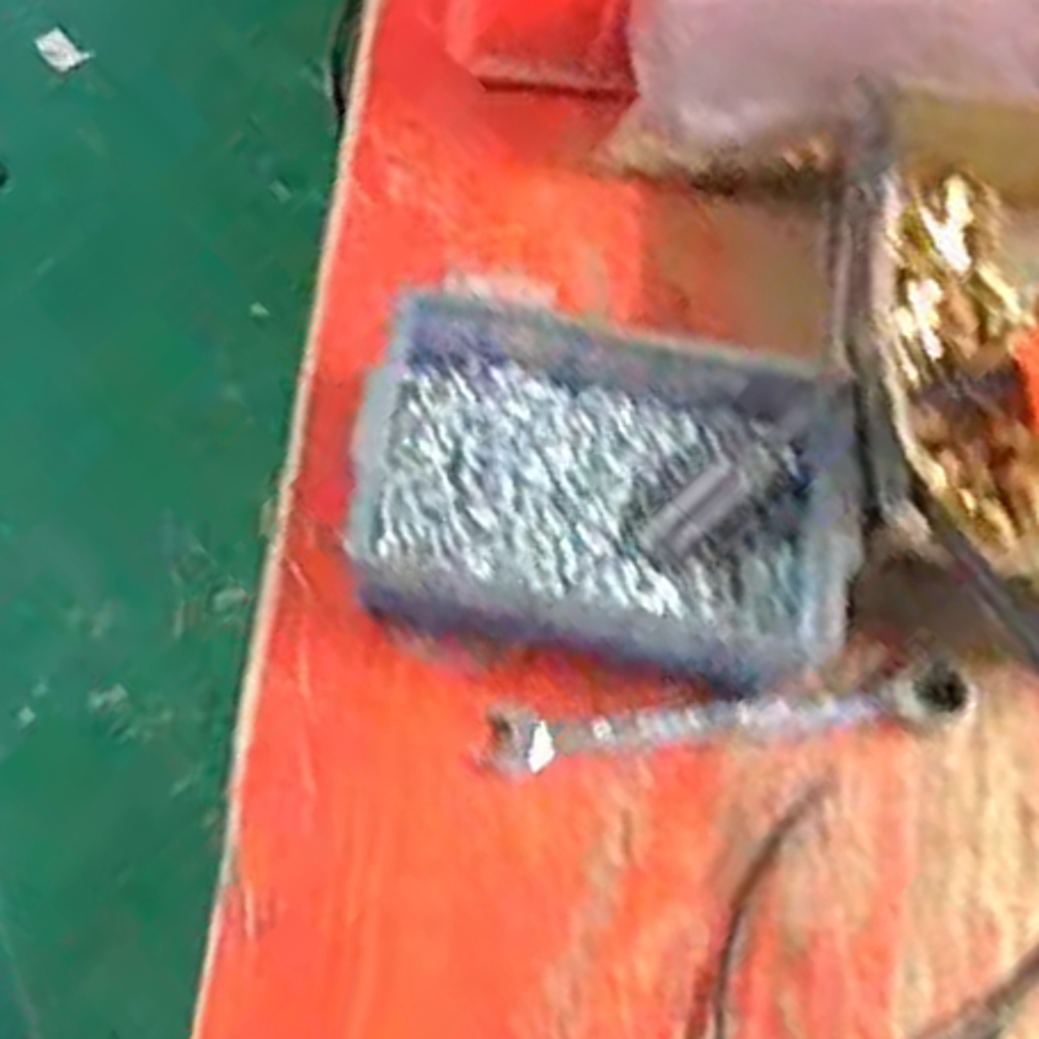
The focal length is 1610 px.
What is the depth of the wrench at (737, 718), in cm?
49.2
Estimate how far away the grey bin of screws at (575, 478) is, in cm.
50.1
